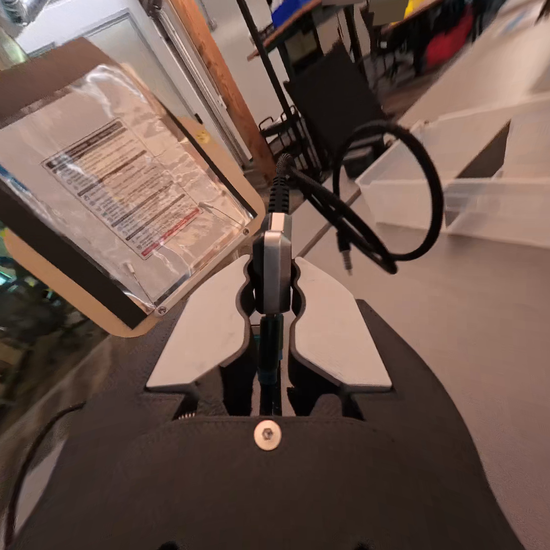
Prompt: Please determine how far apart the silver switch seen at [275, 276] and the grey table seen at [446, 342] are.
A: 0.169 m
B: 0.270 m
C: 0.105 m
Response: B: 0.270 m

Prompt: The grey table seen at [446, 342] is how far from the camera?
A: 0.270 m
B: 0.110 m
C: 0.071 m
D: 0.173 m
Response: A: 0.270 m

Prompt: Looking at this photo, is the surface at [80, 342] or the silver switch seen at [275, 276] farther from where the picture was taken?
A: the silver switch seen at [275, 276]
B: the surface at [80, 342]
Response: B: the surface at [80, 342]

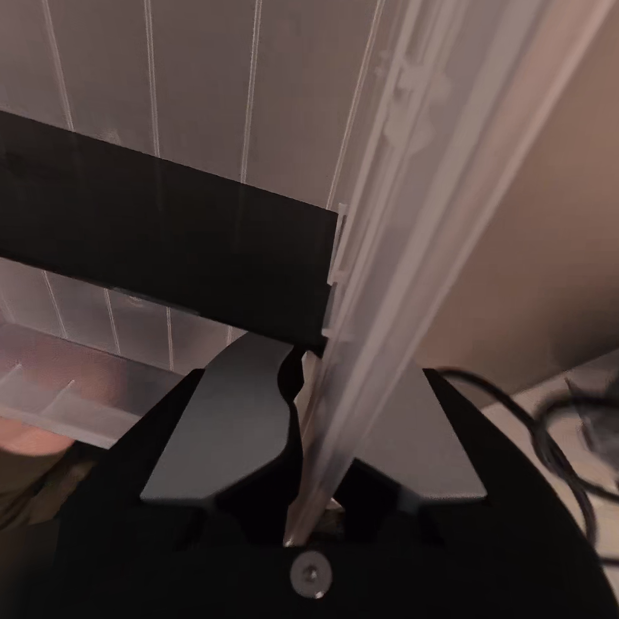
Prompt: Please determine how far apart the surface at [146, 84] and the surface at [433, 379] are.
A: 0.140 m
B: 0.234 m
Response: A: 0.140 m

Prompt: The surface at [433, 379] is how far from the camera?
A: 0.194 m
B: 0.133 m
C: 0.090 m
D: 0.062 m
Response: C: 0.090 m

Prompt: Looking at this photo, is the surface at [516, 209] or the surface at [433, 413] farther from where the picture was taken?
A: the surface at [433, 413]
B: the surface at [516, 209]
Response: B: the surface at [516, 209]

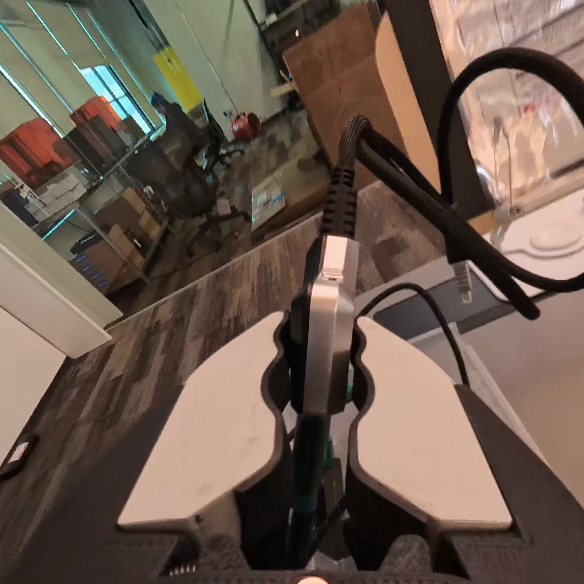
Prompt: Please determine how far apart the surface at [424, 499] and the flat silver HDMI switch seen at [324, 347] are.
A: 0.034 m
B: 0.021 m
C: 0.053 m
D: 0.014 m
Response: C: 0.053 m

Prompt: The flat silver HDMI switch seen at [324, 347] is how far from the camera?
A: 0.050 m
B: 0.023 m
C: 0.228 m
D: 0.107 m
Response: D: 0.107 m

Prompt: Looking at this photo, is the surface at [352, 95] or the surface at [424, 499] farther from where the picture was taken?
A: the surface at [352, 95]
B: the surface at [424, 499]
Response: A: the surface at [352, 95]

